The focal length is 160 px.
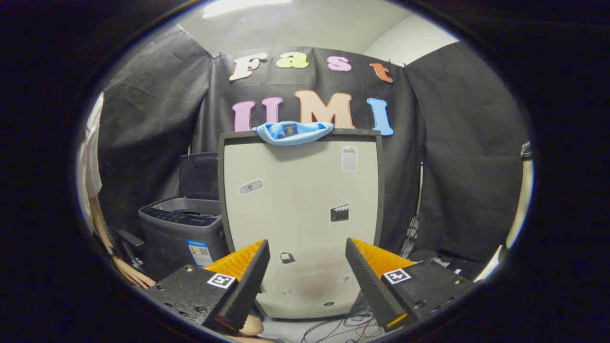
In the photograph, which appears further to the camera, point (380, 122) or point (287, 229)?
point (380, 122)

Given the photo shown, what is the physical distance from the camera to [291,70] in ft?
2.548

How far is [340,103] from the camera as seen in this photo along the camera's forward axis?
2.574ft

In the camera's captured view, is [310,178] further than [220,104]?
No

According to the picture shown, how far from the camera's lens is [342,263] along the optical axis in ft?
1.122

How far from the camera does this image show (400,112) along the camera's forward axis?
2.823ft

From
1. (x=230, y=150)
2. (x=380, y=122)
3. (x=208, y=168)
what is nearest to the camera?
(x=230, y=150)

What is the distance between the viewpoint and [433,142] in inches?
33.28

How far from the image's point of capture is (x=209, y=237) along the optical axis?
12.14 inches

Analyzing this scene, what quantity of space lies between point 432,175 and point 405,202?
32.5cm

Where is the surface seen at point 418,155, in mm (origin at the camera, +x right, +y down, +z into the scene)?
(775, -179, 898)

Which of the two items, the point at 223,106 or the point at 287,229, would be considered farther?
the point at 223,106

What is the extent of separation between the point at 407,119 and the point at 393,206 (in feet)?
2.241

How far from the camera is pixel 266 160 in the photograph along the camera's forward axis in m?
0.318

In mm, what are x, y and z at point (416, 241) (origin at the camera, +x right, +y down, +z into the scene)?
(871, 589, 937)

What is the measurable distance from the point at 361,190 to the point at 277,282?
358 mm

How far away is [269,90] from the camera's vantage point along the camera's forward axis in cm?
76.1

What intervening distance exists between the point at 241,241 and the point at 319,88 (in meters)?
0.926

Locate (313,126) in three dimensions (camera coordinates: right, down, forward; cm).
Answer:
(1.1, -12.6, 31.8)

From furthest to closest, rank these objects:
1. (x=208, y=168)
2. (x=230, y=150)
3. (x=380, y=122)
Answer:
(x=380, y=122)
(x=208, y=168)
(x=230, y=150)

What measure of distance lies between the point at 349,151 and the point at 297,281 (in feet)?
1.331

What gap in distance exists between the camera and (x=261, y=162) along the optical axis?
1.041 feet

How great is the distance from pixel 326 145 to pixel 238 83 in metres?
0.901
